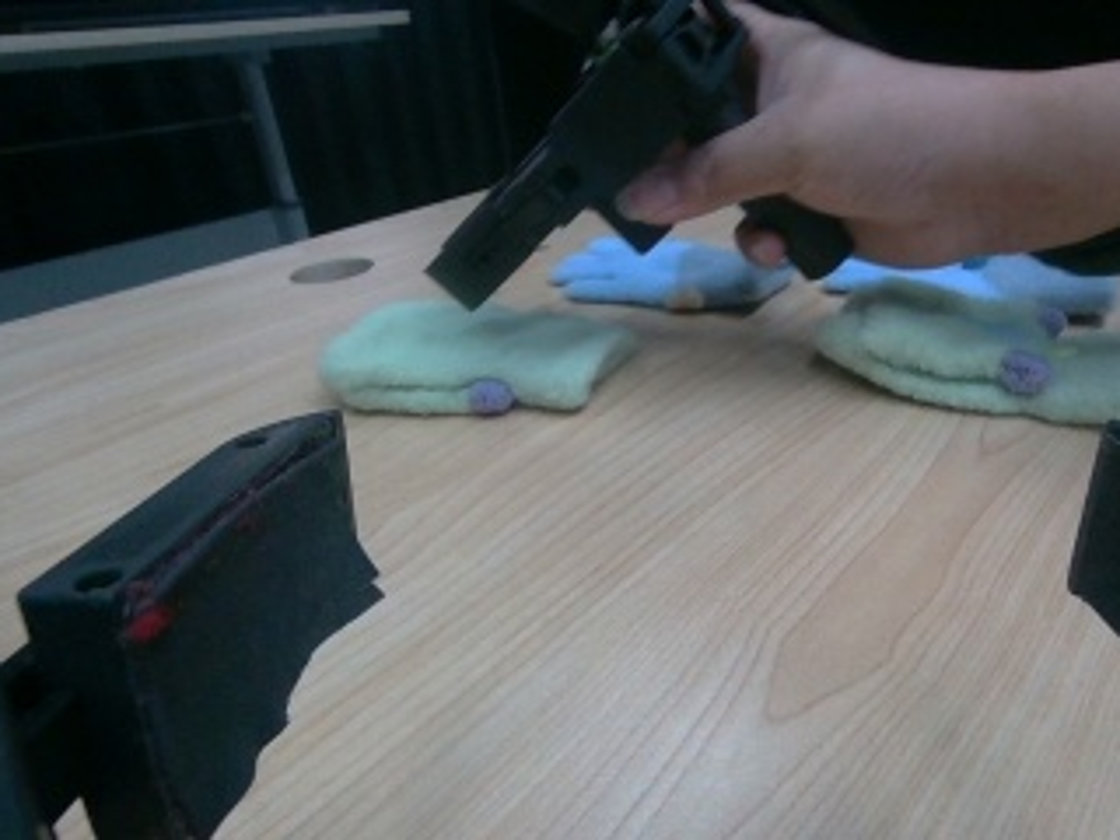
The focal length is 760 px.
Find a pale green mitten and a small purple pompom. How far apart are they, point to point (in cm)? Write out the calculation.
Pale green mitten: at (428, 358), depth ≈ 28.9 cm
Small purple pompom: at (491, 397), depth ≈ 28.0 cm
Offset across the image ≈ 3.0 cm
Depth offset = 28.9 − 28.0 = 0.9 cm
Total distance = √(offset across the image² + depth offset²) = √(3.0² + 0.9²) = 3.1 cm
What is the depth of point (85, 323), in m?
0.407
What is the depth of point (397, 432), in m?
0.279
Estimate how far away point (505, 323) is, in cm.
31.5
